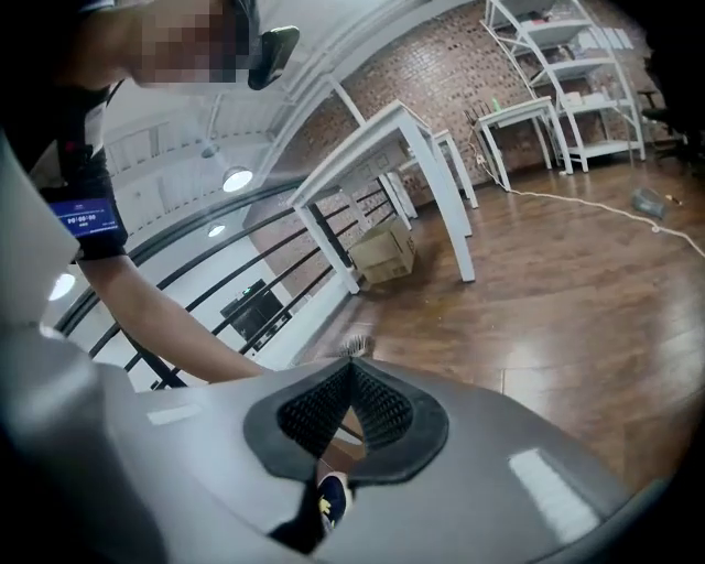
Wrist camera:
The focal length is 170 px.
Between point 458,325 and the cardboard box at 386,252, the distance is 538 mm.
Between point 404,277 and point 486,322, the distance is 564 mm.
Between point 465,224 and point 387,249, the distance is 542 mm.
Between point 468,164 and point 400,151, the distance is 1540 mm.
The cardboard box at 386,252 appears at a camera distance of 905 mm.
